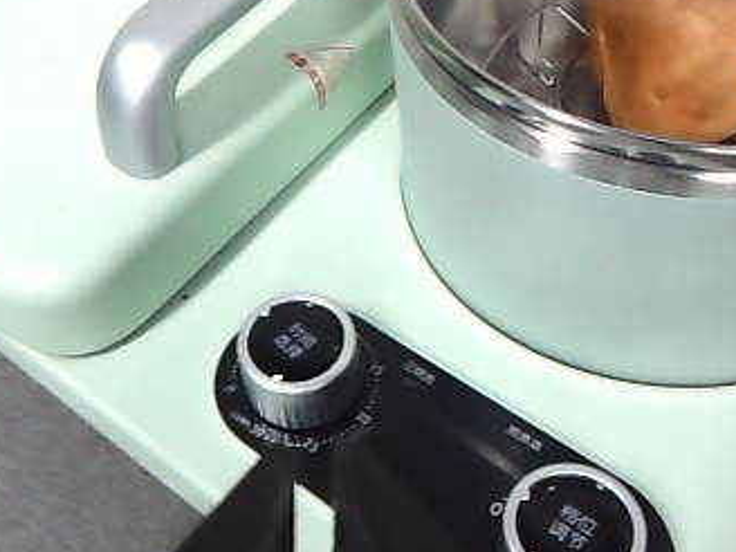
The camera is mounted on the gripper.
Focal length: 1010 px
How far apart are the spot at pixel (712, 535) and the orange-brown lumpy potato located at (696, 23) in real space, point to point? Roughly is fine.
About 13 cm.
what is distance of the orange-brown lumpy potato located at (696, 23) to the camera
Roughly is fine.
About 25 cm.
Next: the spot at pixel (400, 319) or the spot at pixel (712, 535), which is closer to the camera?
The spot at pixel (712, 535).
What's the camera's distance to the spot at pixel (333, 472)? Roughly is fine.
About 27 cm.
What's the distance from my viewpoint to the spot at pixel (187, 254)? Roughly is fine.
About 30 cm.
